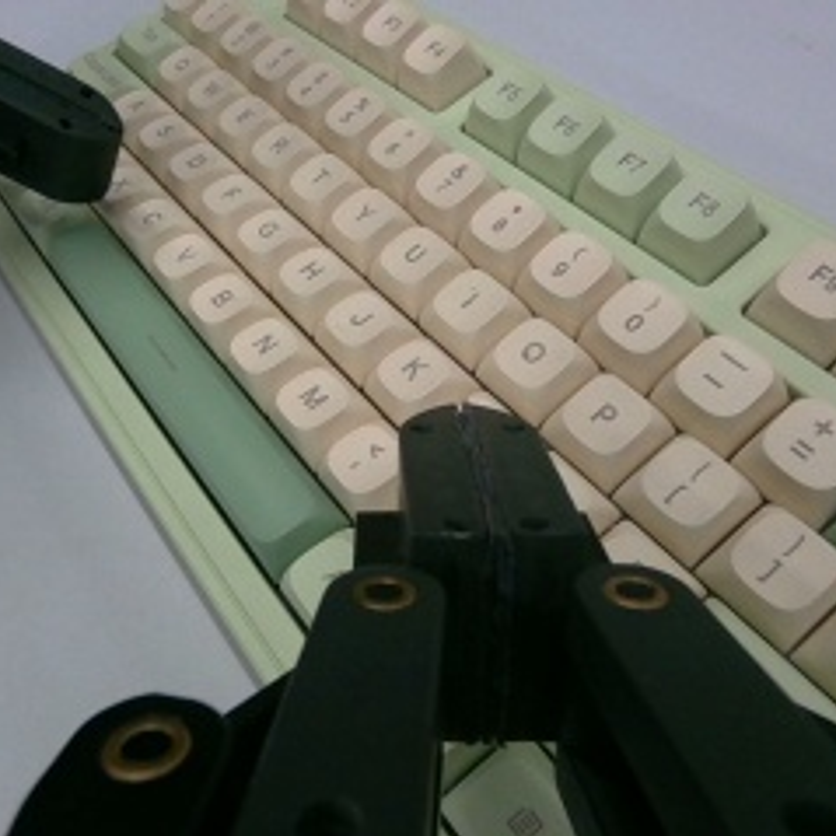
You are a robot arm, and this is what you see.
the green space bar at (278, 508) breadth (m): 0.017
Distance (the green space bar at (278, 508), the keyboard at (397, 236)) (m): 0.068
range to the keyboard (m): 0.172
